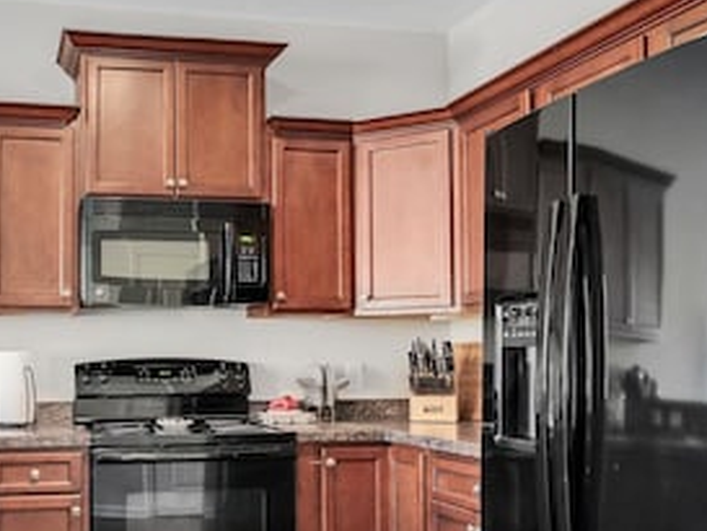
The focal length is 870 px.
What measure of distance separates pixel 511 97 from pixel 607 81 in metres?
1.41

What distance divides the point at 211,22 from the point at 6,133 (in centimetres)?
113

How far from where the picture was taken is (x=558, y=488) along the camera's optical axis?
1.94 metres

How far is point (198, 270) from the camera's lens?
11.2 ft

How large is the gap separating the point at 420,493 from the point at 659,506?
152 centimetres

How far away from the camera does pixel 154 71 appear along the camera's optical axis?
343cm

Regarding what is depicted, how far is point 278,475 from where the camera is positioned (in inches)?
125

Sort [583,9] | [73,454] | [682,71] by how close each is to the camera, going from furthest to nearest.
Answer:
[583,9] > [73,454] > [682,71]

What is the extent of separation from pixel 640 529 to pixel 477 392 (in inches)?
83.4

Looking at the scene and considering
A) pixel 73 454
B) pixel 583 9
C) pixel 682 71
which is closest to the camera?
pixel 682 71

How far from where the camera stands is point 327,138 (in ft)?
12.3

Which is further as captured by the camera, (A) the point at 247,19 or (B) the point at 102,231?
(A) the point at 247,19

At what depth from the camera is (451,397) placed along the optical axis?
362 centimetres

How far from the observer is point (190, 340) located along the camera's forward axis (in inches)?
148

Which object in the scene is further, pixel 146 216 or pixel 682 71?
pixel 146 216

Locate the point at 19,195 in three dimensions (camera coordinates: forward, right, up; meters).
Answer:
(3.25, -1.30, 0.28)

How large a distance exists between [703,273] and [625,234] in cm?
20

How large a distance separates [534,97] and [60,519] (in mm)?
2221

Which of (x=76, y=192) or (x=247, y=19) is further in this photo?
(x=247, y=19)

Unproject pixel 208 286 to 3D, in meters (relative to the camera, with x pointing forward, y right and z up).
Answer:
(3.44, -0.58, -0.08)

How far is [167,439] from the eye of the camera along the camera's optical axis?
9.98 feet

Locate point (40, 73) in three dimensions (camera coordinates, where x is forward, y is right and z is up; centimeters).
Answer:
(364, -135, 83)

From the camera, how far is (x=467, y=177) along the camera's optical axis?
11.7 ft
